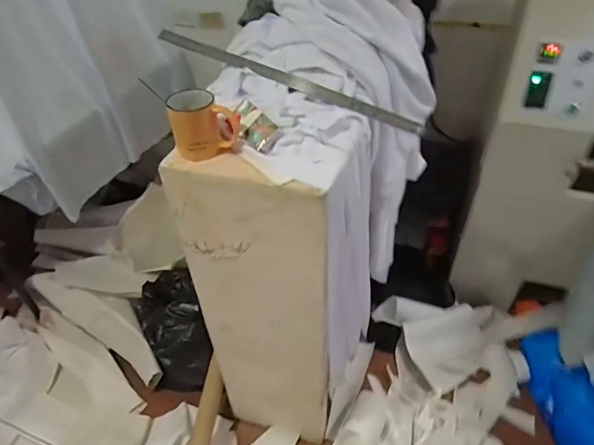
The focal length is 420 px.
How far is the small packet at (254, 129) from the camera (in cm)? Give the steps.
Opposite edges: (234, 109), (274, 145)
Physical size: about 9.1 cm
Size in pixels = sqrt((274 - 234)^2 + (145 - 109)^2) = 54 px
Distance from the camera = focal length * physical size / size in pixels = 420 * 9.1 / 54 = 70.8 cm
